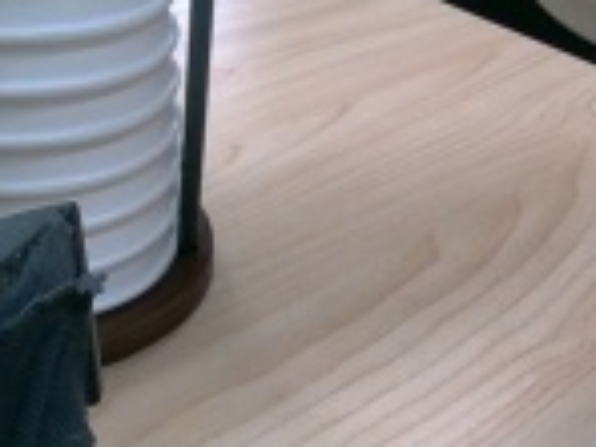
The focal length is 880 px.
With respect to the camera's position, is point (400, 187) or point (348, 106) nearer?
point (400, 187)

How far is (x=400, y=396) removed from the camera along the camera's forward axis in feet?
0.838

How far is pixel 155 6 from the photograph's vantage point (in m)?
0.234

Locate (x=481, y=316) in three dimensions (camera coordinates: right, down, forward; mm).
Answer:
(61, 31, 287)

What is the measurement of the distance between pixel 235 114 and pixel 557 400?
0.207 meters

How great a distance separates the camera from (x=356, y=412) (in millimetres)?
250

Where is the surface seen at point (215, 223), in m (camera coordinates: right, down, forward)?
(-0.029, 0.000, 0.327)

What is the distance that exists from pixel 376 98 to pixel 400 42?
7.4 centimetres

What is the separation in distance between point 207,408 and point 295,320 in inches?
1.81

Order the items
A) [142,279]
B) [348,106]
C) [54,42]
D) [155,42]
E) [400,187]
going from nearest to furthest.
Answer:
[54,42]
[155,42]
[142,279]
[400,187]
[348,106]

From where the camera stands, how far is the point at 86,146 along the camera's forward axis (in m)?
0.238

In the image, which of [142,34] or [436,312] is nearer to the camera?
[142,34]

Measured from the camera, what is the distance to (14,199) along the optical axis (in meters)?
0.237

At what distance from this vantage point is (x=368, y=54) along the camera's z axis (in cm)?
46.4

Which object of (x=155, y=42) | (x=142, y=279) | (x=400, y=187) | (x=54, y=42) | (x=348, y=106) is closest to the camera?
(x=54, y=42)

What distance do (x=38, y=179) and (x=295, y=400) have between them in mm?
92

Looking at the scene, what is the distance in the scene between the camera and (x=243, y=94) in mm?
417

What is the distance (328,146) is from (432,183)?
50mm

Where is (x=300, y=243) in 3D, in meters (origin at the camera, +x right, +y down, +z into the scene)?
(0.002, 0.007, 0.319)

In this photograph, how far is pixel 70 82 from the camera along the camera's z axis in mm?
224

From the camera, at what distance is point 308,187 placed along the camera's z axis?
0.351 metres

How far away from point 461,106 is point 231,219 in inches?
5.71
